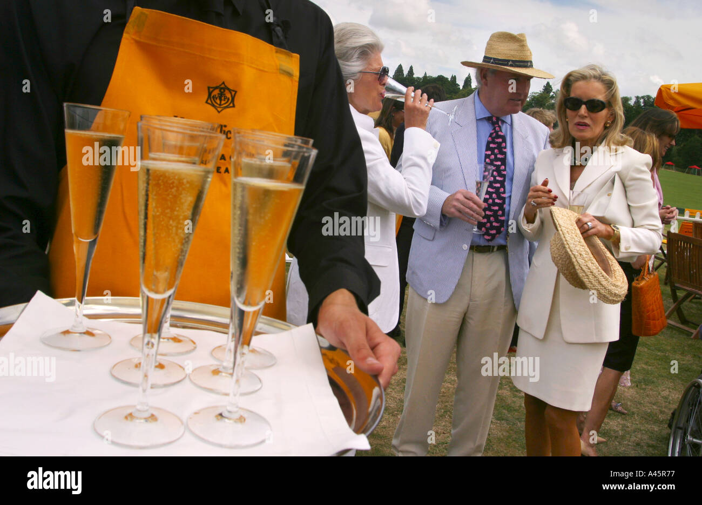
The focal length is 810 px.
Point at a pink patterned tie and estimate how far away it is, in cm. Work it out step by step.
Location: (495, 182)
Edge pixels: (491, 241), (498, 117)
Span in pixels = √((498 - 491)² + (241 - 117)²) = 124 px
Physical span ≈ 43.3 cm
Depth = focal length · physical span / span in pixels = 810 · 43.3 / 124 = 282.8 cm
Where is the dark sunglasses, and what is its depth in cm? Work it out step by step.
Location: (587, 103)
Edge pixels: (563, 102), (606, 106)
Span in pixels = √((606 - 563)² + (106 - 102)²) = 43 px
Physical span ≈ 14.2 cm
Depth = focal length · physical span / span in pixels = 810 · 14.2 / 43 = 267.5 cm
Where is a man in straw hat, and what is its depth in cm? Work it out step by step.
Location: (466, 256)
Edge pixels: (424, 453), (505, 32)
Span in pixels = √((505 - 424)² + (453 - 32)²) = 429 px
Physical span ≈ 151.4 cm
Depth = focal length · physical span / span in pixels = 810 · 151.4 / 429 = 285.9 cm
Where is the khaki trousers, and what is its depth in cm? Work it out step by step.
Location: (472, 343)
Edge pixels: (423, 455), (488, 253)
Span in pixels = √((488 - 423)² + (455 - 253)²) = 212 px
Physical span ≈ 75.7 cm
Depth = focal length · physical span / span in pixels = 810 · 75.7 / 212 = 289.2 cm
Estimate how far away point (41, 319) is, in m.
1.499
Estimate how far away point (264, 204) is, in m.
1.318
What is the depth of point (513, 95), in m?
2.845
